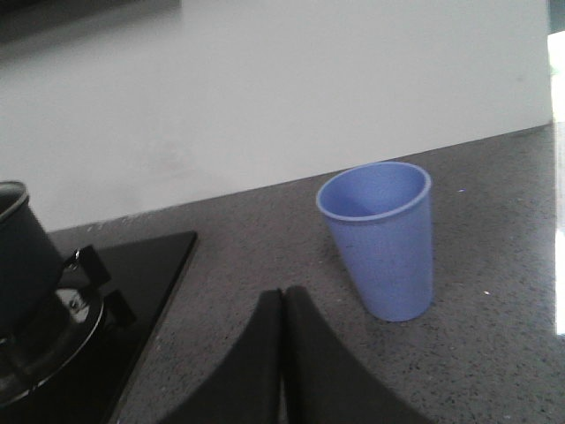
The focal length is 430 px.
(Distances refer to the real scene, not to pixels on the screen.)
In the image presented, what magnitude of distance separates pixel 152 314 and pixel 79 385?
0.273 ft

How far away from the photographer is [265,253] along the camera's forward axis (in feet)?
1.553

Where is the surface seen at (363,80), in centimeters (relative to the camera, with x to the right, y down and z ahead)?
(9.3, -14.7, 52.2)

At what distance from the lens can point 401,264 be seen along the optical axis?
29.9 cm

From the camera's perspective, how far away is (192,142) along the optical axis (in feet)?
1.939

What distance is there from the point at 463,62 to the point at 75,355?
506 mm

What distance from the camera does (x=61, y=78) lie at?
1.925 ft

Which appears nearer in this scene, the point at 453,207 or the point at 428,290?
the point at 428,290

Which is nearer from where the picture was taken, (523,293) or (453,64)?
(523,293)

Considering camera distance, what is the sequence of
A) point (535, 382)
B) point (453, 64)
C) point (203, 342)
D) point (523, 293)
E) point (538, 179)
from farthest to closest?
point (453, 64)
point (538, 179)
point (203, 342)
point (523, 293)
point (535, 382)

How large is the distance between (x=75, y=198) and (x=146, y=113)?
0.653 feet

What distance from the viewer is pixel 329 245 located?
0.453 metres

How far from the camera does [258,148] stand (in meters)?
0.584

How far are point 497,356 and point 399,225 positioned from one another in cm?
11.0

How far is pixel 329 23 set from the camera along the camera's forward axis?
0.495 m

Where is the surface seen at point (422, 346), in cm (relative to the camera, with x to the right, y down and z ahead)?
(9.7, 10.3, 31.1)

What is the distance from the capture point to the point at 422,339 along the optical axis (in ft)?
1.037

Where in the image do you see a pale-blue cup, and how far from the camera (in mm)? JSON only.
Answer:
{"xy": [381, 239], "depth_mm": 285}
